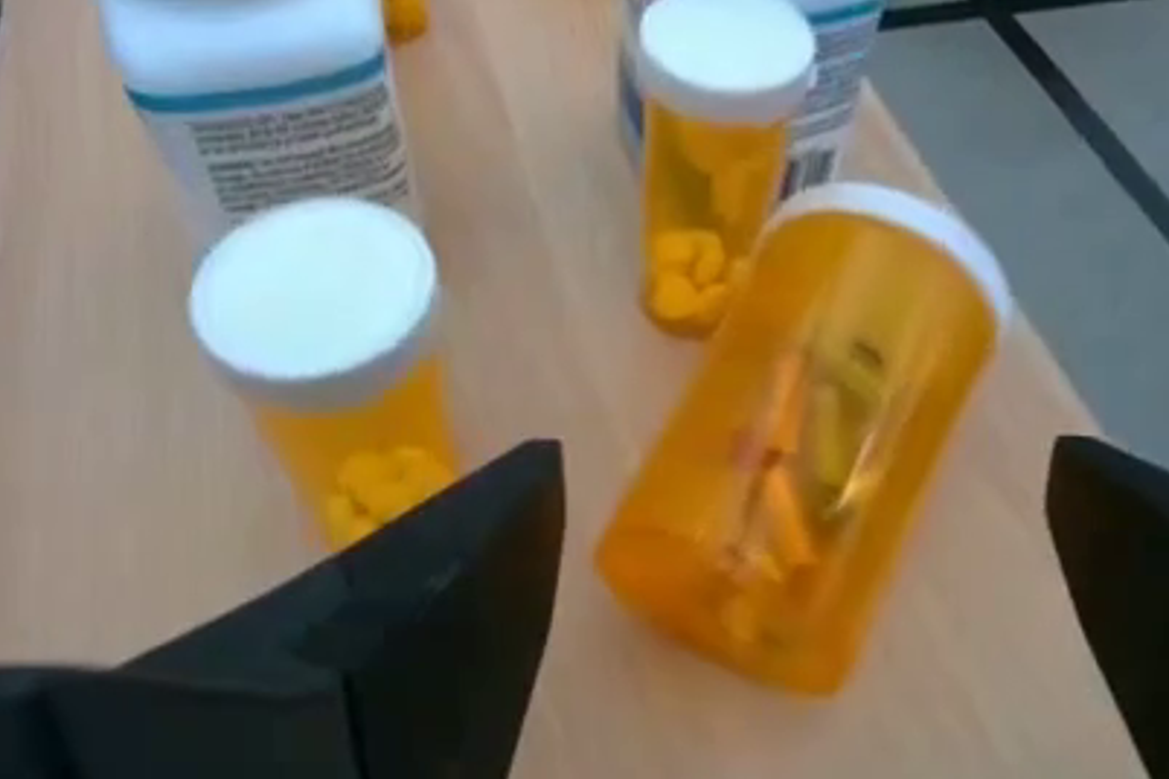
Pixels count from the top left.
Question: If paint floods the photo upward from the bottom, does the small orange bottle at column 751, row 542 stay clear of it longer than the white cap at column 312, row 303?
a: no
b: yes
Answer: a

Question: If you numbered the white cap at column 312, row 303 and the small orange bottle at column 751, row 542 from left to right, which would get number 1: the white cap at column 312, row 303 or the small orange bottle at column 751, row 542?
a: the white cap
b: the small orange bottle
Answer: a

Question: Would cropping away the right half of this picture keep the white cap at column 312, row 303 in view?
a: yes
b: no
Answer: a

